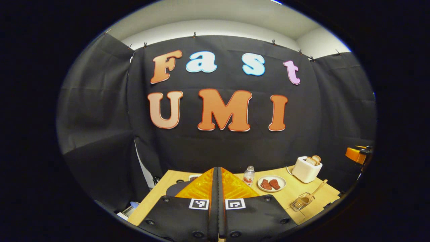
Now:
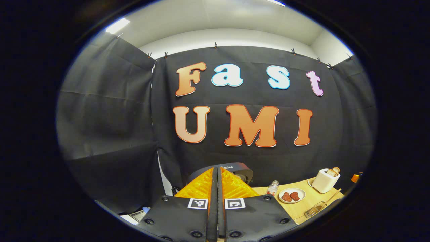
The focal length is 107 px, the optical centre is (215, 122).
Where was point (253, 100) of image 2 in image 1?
[226, 85]
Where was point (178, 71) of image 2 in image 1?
[154, 59]
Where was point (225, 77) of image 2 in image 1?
[199, 63]
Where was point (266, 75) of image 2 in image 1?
[241, 62]
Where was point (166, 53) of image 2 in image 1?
[145, 44]
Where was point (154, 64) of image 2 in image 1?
[133, 54]
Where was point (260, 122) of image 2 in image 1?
[233, 106]
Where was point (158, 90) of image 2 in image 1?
[134, 79]
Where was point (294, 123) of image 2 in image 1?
[267, 109]
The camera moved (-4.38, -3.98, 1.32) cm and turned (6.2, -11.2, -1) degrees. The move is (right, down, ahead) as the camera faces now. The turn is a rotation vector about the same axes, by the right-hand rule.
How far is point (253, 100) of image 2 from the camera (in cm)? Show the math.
In image 1: (226, 85)
Lens distortion: too large to triangulate
Depth by eye ≈ 66.7 cm
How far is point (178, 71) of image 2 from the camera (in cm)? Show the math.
In image 1: (154, 59)
Lens distortion: too large to triangulate
Depth by eye ≈ 80.2 cm
